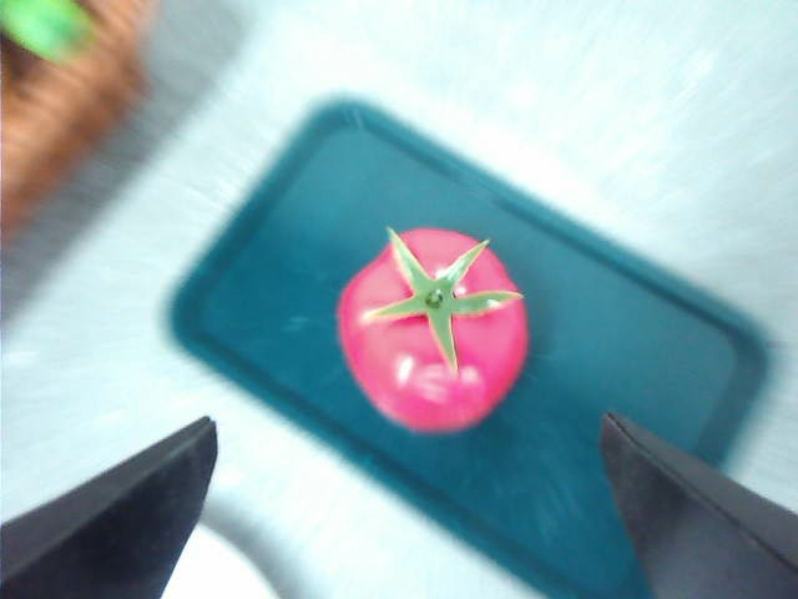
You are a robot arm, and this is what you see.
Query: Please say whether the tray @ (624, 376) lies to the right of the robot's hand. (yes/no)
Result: yes
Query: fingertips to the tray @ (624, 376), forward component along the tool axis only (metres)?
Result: around 0.13 m
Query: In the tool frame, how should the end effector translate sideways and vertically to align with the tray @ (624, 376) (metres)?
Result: 0.10 m to the right / 0.06 m down
